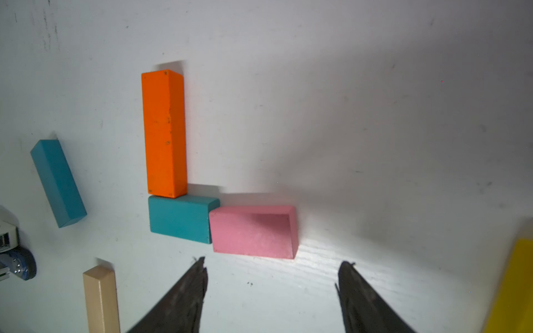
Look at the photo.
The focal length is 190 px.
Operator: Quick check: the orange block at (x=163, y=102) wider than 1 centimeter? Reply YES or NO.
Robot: YES
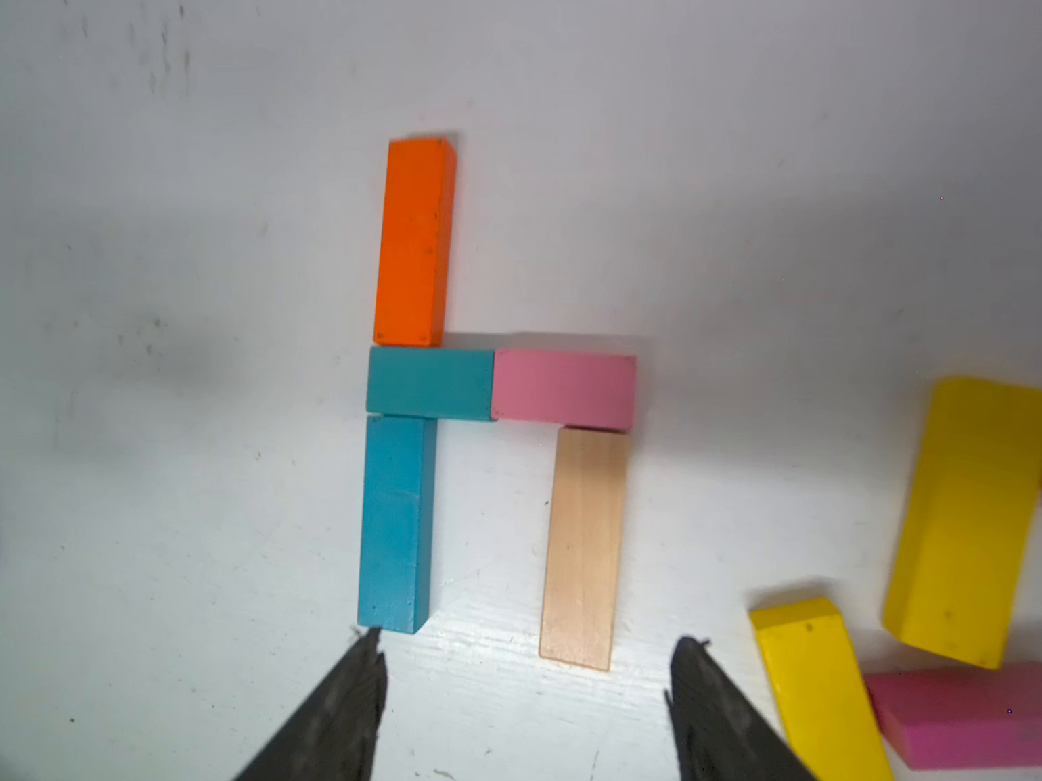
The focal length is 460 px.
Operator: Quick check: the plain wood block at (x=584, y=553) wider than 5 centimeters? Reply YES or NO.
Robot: NO
